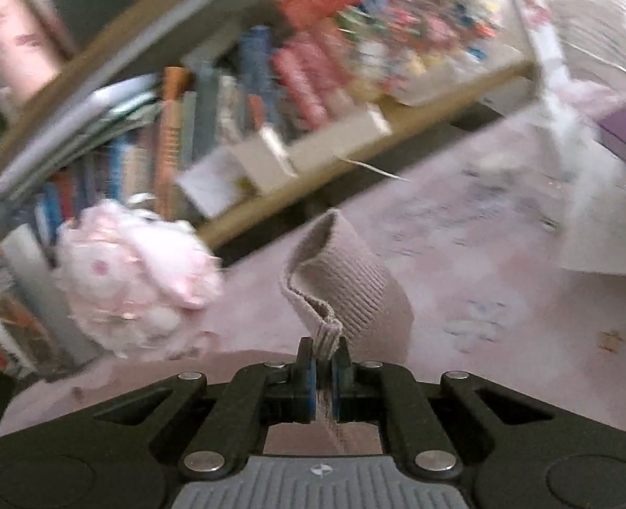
Is the surface at (273, 180) more in the foreground than the surface at (240, 316)? Answer yes or no.
Answer:
No.
What's the depth of the plush rabbit seen at (137, 281) in this frame? No need to be exact.
Answer:
41 cm.
How far is it from the plush rabbit seen at (137, 281) over to the surface at (142, 19)? No need to be exact.
Answer:
30 cm.
